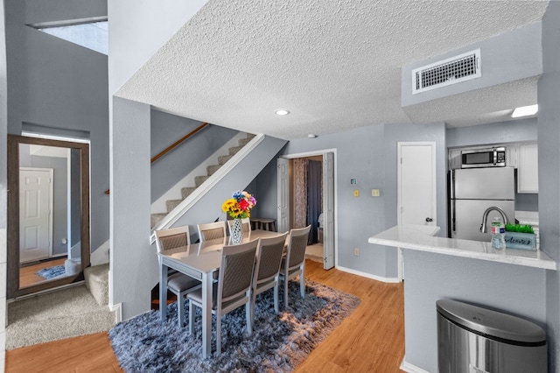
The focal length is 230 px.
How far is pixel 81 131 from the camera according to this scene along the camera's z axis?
298 cm

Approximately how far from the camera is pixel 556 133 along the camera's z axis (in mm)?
1017

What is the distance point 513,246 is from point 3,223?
331 centimetres

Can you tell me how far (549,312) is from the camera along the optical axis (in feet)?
3.90

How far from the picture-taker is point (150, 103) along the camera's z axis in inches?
99.0

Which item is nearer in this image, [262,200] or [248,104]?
[248,104]

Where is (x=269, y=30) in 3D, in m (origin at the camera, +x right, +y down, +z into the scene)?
(-0.06, -0.90, 1.32)

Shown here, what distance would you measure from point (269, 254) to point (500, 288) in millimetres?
1658

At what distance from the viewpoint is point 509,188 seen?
2.89 m

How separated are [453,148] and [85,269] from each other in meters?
5.32

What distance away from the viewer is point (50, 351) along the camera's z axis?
1.90 meters

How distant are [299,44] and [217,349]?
7.59 feet

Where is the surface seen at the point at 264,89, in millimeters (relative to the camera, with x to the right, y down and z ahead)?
(-145, -913, 2168)

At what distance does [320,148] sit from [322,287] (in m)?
2.27

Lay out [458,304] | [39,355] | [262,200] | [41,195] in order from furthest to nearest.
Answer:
[262,200], [41,195], [39,355], [458,304]

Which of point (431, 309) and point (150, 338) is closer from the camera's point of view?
point (431, 309)

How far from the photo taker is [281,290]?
2.97 metres

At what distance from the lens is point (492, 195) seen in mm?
2961

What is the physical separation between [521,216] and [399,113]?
7.65 ft

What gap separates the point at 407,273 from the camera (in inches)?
68.1

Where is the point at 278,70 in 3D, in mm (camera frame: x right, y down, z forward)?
(-10, -910, 1802)

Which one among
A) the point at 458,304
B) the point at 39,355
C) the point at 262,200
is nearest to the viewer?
the point at 458,304

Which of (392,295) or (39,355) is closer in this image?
(39,355)
